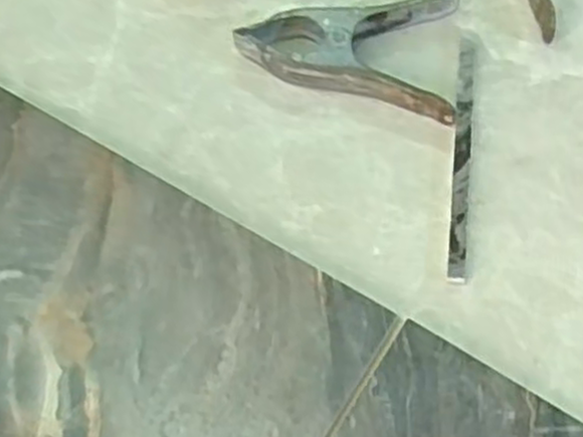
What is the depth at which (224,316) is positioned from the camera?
19.36 inches

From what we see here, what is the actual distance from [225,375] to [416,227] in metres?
0.157

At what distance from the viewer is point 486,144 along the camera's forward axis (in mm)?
525

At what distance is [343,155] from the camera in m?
0.536

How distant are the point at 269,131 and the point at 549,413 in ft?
0.882

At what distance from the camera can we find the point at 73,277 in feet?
1.693

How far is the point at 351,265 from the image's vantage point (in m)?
0.498

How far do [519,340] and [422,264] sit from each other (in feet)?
0.261

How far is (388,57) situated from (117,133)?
0.202 meters

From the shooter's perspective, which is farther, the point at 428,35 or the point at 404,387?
the point at 428,35

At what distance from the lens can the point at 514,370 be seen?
1.507ft

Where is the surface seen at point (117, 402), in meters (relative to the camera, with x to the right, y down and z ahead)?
(-0.103, 0.111, 0.481)

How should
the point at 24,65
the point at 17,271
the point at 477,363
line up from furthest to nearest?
the point at 24,65 > the point at 17,271 > the point at 477,363

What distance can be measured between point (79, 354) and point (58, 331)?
21 millimetres

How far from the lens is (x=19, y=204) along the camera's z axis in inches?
21.40

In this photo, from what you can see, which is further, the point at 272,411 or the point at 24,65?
the point at 24,65

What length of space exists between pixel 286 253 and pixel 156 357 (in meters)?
0.103

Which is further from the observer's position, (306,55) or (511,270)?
(306,55)

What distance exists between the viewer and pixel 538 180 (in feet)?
1.661

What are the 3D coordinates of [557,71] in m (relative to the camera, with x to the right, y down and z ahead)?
(0.198, -0.110, 0.543)

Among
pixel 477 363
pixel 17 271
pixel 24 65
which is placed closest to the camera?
pixel 477 363

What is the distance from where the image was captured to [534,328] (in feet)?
1.539

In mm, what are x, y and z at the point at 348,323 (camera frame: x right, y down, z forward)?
(37, 67, 480)
